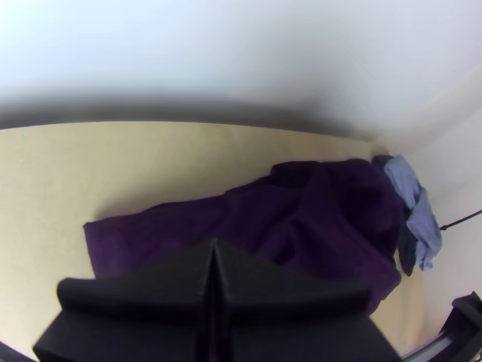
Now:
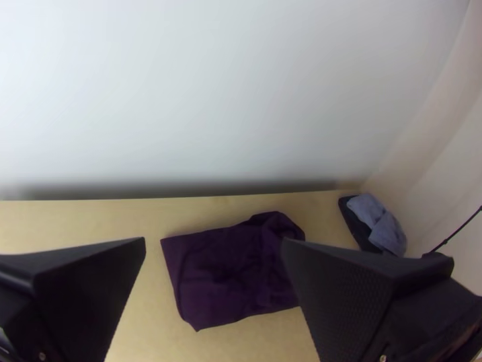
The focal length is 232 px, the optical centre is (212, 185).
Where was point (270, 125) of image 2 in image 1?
[316, 22]
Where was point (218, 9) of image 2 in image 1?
out of view
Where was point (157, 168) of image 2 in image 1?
[106, 66]
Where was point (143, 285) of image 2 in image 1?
hidden
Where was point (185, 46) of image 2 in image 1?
out of view
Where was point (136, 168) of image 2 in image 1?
[69, 66]
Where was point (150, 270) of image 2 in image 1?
hidden
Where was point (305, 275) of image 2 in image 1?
on the gripper
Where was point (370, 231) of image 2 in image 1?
[409, 211]
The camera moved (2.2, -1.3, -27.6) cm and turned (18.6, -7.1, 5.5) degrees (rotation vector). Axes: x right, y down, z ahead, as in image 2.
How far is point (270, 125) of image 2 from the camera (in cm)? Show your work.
Same point in image 1: (316, 22)
Lens distortion: too large to triangulate
Depth ≈ 59.1 cm
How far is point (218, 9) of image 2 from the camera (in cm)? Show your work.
Same point in image 1: out of view, so can't triangulate
Depth ≈ 33.4 cm
